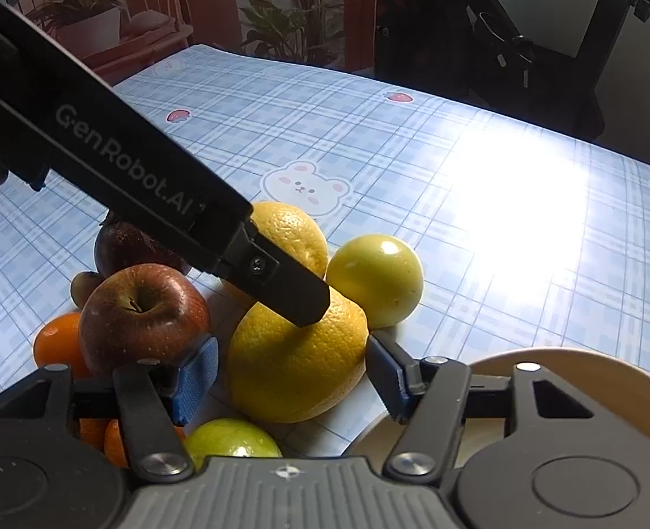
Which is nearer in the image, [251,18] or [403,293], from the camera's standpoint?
[403,293]

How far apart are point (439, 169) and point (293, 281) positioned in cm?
20.4

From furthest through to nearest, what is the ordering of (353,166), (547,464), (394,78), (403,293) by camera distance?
(394,78), (353,166), (403,293), (547,464)

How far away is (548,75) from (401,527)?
957mm

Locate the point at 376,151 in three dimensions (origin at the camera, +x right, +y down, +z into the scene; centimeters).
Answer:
(4.1, -8.7, 32.1)

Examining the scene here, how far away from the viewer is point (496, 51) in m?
0.668

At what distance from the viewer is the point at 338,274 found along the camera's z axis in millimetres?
203

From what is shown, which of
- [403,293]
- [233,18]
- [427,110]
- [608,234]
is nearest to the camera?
[403,293]

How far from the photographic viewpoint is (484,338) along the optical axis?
0.212 m

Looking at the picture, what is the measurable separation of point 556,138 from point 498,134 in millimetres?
60

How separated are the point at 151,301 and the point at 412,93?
335 millimetres

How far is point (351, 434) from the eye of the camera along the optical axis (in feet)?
0.588

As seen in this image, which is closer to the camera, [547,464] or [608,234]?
[547,464]

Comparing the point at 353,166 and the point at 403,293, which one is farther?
the point at 353,166

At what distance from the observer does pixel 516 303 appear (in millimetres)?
223

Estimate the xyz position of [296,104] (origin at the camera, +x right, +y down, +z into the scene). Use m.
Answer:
(-0.026, -0.151, 0.382)

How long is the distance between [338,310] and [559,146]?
287 mm

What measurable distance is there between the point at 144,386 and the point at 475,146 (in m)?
0.312

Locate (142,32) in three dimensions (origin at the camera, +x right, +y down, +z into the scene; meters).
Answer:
(-0.371, -0.480, 0.725)

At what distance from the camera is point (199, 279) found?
241 mm

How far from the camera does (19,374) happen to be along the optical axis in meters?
0.197

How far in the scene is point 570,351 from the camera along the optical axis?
0.171 metres

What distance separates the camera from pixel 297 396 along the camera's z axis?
0.153 metres
